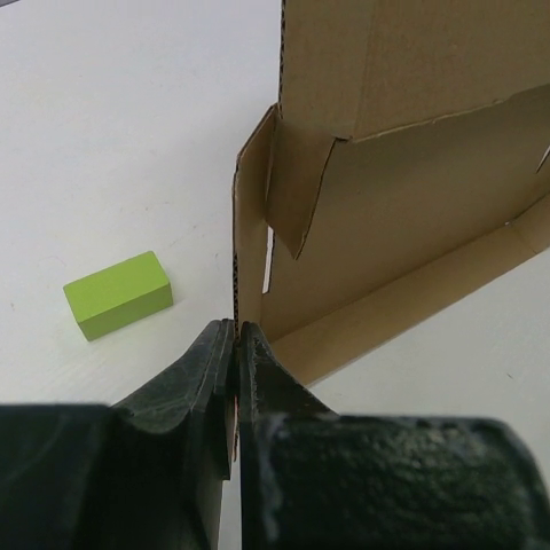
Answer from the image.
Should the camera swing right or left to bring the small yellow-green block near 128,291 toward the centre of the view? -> left
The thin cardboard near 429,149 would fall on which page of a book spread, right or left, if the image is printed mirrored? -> left
